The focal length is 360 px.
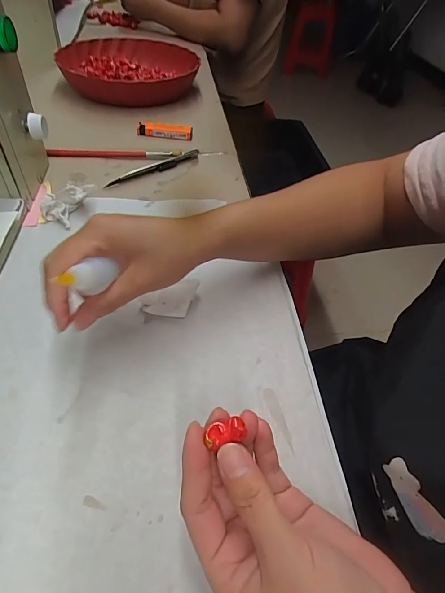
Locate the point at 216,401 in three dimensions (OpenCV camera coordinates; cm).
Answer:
(-0.4, 7.6, 25.6)

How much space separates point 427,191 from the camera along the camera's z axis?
0.925 feet

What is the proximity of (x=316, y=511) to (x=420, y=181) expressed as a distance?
9.85 inches

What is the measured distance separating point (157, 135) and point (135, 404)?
1.389 feet

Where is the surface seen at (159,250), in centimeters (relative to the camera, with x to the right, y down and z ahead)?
(-4.2, -3.0, 23.6)

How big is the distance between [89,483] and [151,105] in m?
0.595

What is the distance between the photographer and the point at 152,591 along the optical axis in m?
0.184

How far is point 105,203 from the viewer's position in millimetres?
410

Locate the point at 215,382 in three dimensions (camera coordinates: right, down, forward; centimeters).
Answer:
(-0.5, 6.4, 26.5)

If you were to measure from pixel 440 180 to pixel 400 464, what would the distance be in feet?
0.682

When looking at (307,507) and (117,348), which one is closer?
(307,507)

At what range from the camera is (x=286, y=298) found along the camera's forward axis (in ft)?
1.053

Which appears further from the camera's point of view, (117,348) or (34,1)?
(34,1)

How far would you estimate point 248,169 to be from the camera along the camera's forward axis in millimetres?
1091

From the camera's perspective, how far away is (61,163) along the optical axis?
458 millimetres

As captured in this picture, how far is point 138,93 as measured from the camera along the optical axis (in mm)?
579

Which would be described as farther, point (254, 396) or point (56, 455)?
point (254, 396)

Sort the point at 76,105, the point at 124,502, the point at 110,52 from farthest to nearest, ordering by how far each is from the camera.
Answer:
the point at 110,52, the point at 76,105, the point at 124,502

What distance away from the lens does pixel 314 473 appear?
229 mm

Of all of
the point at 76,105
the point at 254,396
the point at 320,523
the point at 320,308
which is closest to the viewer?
the point at 320,523

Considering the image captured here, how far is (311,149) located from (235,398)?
1.039 m

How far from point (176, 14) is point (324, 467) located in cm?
106.2

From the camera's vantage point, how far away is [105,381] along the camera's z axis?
259mm
